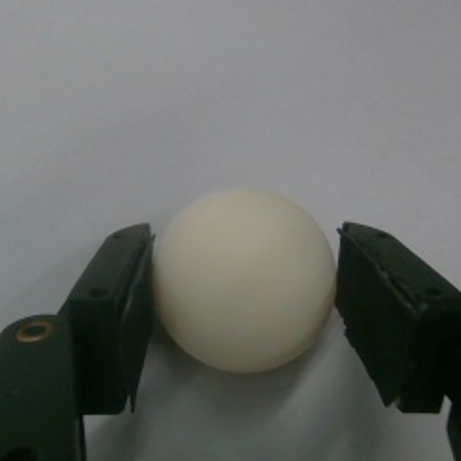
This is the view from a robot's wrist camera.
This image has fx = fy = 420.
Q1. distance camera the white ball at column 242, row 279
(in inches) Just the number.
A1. 2.9

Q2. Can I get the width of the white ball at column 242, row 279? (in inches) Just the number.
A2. 1.3

